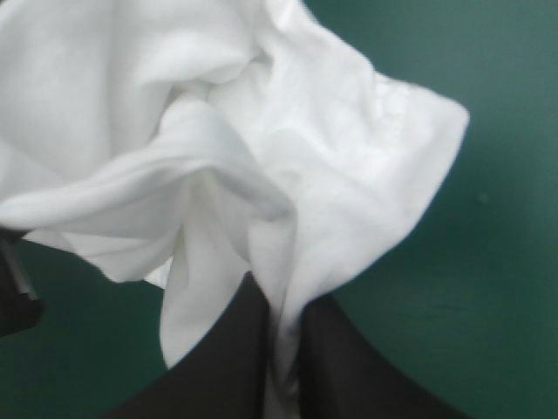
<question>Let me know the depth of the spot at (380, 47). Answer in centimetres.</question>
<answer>21.4 centimetres</answer>
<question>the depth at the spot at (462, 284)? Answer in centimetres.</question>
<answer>21.0 centimetres</answer>
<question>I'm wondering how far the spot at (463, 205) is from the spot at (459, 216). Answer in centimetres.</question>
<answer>0.6 centimetres</answer>
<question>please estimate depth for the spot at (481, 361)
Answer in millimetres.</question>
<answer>210 millimetres</answer>
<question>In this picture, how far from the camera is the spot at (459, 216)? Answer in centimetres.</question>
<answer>20.8 centimetres</answer>
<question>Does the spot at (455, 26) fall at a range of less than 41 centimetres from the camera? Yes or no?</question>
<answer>yes</answer>
